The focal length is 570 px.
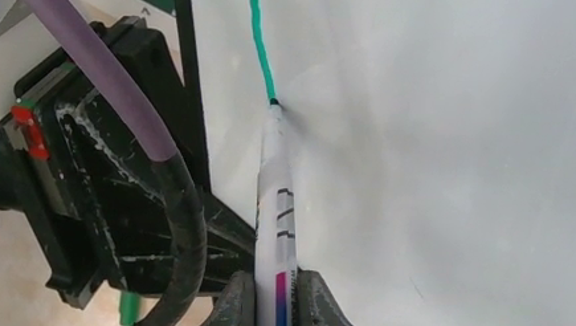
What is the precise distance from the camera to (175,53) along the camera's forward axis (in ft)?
1.315

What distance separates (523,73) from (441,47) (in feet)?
0.080

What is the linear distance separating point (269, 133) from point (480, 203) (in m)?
0.085

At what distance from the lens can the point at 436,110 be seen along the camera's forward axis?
0.183m

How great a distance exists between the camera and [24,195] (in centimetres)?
20.8

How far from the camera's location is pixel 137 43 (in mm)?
211

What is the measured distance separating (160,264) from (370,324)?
0.104 meters

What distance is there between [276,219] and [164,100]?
3.60 inches

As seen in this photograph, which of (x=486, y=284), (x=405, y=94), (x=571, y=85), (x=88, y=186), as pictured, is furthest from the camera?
(x=486, y=284)

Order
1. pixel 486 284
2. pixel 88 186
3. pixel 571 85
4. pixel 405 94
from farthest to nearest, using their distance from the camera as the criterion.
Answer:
pixel 486 284, pixel 88 186, pixel 405 94, pixel 571 85

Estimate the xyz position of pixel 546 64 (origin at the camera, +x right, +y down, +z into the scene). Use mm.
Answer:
(71, -27, 157)

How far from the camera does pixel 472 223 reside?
0.711ft

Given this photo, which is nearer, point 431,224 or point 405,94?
point 405,94

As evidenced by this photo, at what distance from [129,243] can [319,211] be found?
0.254ft

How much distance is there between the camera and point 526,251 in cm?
21.6

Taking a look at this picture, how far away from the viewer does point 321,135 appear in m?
0.200

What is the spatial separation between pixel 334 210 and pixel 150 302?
20.1cm

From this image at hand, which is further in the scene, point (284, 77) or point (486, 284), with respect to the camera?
point (486, 284)

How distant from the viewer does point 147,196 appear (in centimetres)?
20.8

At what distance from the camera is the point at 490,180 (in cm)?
20.0

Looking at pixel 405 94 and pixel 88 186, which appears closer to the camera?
pixel 405 94

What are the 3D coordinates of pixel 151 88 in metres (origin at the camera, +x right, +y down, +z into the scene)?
(-0.050, -0.027, 0.212)

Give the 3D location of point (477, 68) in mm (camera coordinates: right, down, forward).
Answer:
(55, -27, 166)
